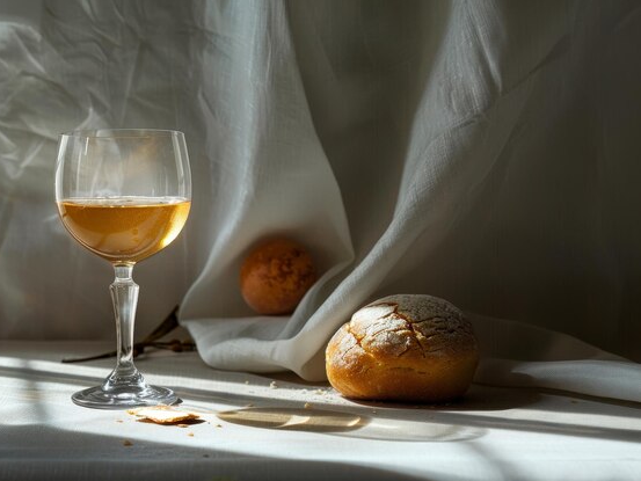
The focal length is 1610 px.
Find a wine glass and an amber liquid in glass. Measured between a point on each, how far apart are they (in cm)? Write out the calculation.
Wine glass: at (123, 228), depth ~ 101.9 cm
Amber liquid in glass: at (124, 225), depth ~ 101.7 cm
Gap in the image plane ~ 0.2 cm
Depth gap = 101.9 - 101.7 = 0.2 cm
Straight-line distance = sqrt(gap in the image plane**2 + depth gap**2) = sqrt(0.2**2 + 0.2**2) = 0.3 cm
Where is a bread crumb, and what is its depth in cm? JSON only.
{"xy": [162, 415], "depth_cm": 98.8}
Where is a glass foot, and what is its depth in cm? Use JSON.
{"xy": [124, 396], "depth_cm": 103.4}
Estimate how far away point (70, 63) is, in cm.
128.5
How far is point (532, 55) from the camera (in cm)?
115.0
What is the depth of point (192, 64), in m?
1.287
